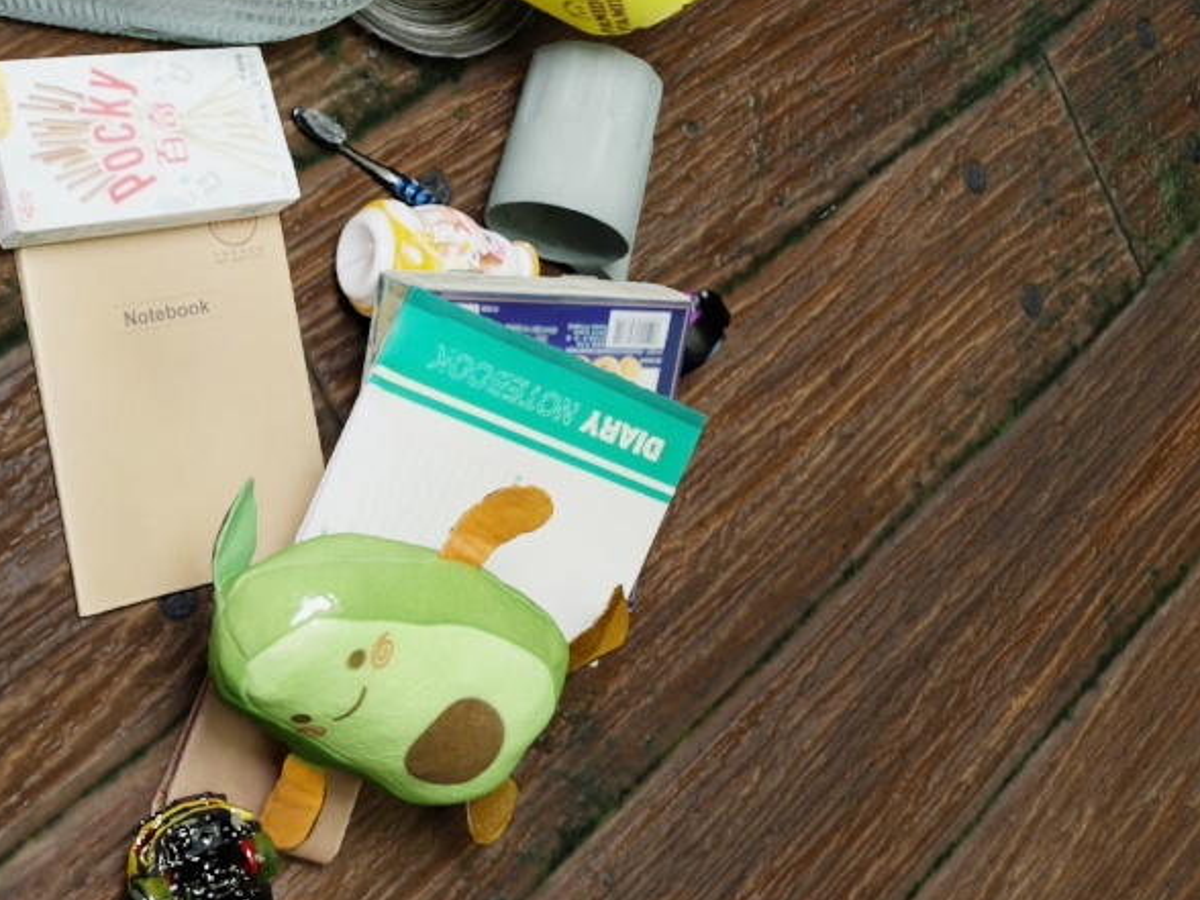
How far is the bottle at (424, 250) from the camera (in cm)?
100.2
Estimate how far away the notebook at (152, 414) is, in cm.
93.4
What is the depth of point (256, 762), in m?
0.912
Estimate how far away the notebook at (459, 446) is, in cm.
95.5
